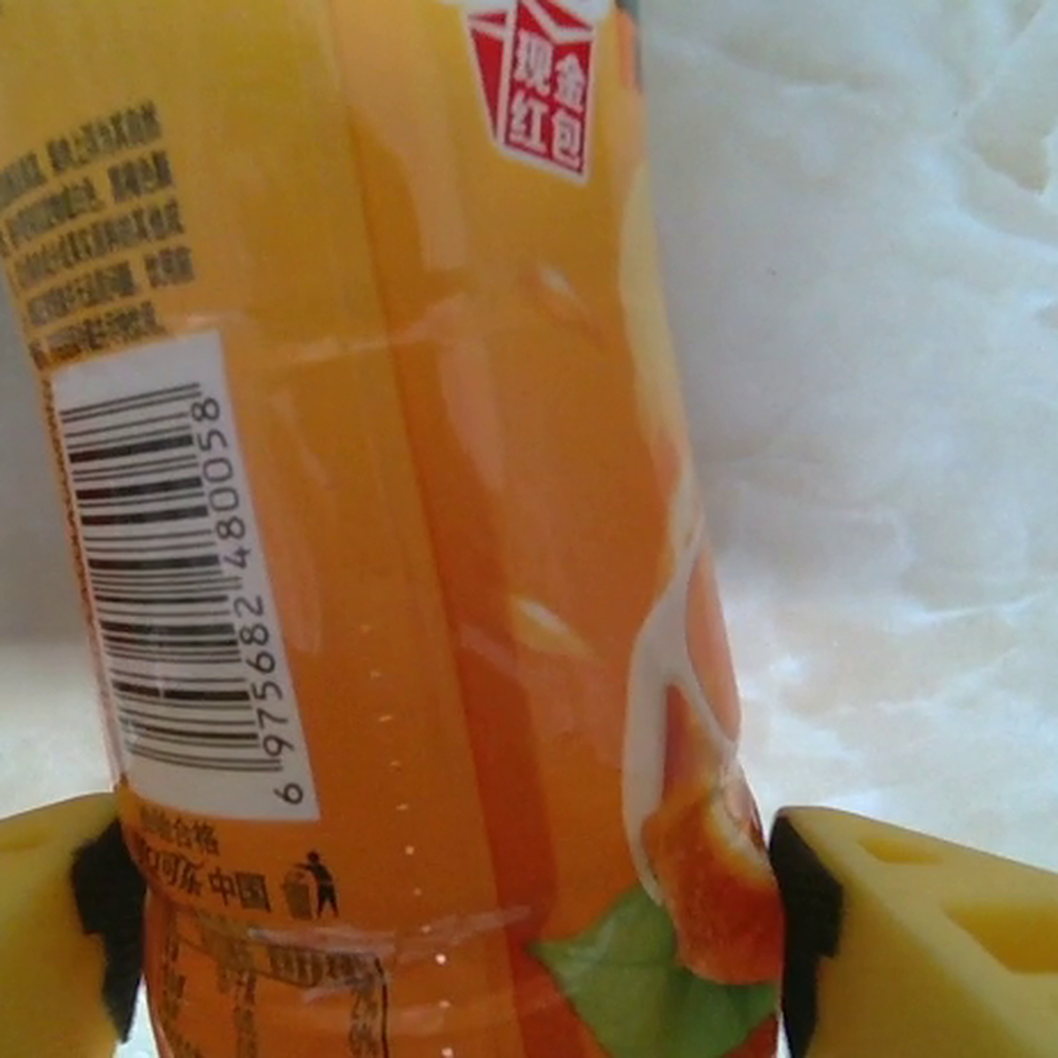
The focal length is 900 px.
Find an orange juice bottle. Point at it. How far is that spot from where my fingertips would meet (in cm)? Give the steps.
Where the fingertips would meet: at (459, 844), depth: about 9.4 cm
Orange juice bottle: at (317, 209), depth: about 5.5 cm
Ahead = object depth - fingertip depth = 5.5 - 9.4 = -3.9 cm
Right of the fingertips: about -0.9 cm
Down from the fingertips: about -5.3 cm
Straight-line distance = sqrt(ahead^2 + right^2 + down^2) = sqrt((-3.9)^2 + (-0.9)^2 + (-5.3)^2) = 6.6 cm
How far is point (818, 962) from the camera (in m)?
0.082
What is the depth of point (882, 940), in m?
0.071
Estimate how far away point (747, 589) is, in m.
0.128
